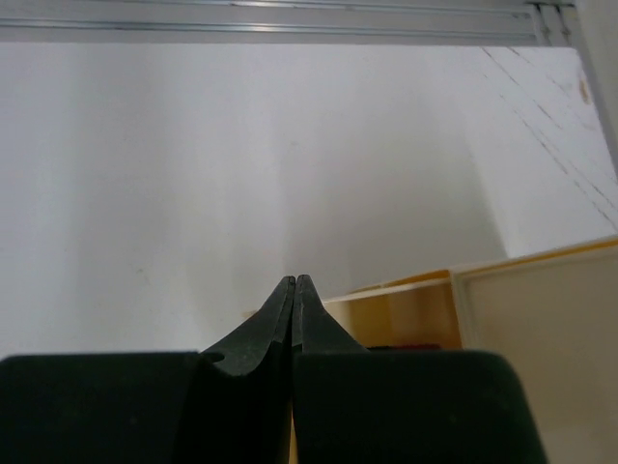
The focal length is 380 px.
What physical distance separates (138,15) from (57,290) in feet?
0.83

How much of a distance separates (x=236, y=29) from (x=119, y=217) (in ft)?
0.68

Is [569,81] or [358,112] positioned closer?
[358,112]

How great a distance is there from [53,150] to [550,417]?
35.3 cm

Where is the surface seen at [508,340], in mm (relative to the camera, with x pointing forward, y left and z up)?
(137, -71, -38)

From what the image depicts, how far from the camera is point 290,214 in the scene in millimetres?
325

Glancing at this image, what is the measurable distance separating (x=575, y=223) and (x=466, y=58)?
20.6 cm

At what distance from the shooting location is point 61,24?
12.82 inches

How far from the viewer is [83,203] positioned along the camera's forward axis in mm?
293

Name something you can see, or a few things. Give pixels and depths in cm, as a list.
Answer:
- box (541,319): 12.1 cm

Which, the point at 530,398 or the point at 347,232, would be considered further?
the point at 347,232

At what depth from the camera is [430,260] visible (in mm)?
343

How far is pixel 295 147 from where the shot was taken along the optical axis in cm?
33.9

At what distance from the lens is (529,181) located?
0.39 m

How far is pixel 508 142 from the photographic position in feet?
1.28

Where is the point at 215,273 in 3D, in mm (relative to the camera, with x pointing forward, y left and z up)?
(302, 75, -30)

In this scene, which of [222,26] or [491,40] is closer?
[222,26]

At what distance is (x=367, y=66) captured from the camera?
37.4 cm
